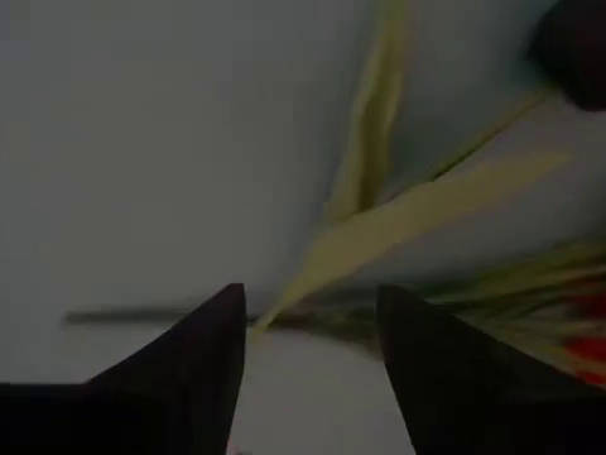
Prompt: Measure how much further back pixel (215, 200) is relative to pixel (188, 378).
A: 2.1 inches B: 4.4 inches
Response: B

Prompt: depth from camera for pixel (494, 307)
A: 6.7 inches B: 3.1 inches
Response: A

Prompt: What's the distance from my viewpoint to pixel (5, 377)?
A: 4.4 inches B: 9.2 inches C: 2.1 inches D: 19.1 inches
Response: B

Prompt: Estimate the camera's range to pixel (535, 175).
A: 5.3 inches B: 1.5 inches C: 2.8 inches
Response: A

